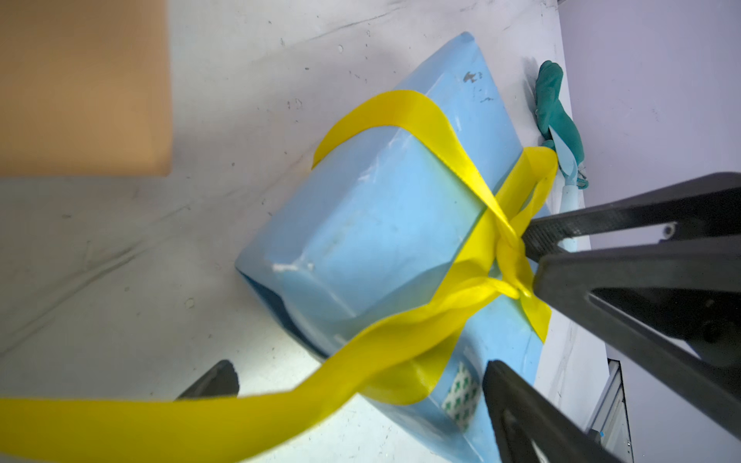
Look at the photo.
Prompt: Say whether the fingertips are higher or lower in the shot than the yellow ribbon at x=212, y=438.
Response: higher

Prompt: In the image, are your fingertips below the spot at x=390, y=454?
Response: no

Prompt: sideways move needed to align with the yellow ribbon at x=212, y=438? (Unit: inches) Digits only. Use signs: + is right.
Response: -1

